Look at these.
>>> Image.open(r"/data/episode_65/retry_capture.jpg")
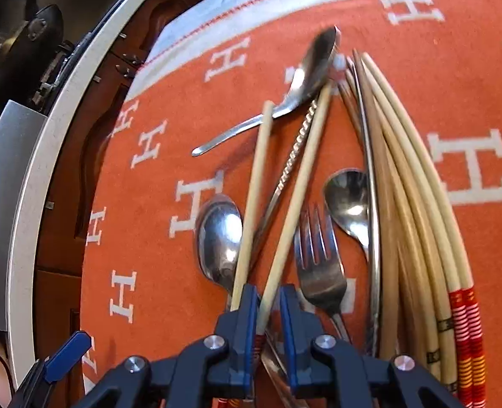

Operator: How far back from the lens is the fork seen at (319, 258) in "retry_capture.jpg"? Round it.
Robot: About 4 inches
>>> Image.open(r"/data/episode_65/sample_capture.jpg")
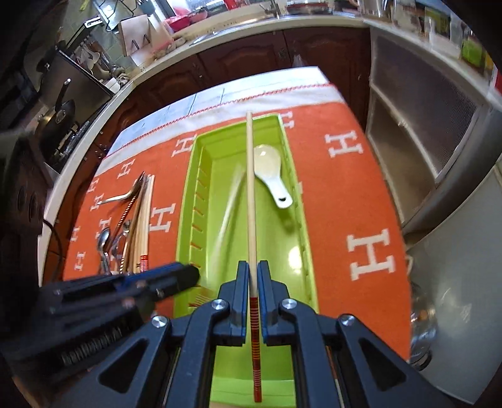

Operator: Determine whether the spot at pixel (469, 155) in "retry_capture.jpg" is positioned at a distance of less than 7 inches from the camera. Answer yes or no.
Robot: Yes
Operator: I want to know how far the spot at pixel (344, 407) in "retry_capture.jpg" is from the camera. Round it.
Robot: About 2 inches
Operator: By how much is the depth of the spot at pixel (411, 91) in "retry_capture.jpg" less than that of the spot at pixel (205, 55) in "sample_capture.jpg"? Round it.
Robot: 18 inches
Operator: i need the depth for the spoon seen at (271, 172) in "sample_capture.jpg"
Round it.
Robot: About 9 inches
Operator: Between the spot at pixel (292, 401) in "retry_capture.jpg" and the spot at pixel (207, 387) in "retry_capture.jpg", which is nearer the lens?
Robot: The spot at pixel (207, 387) in "retry_capture.jpg"
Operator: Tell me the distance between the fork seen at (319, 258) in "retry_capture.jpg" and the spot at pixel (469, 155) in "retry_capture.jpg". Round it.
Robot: About 4 inches
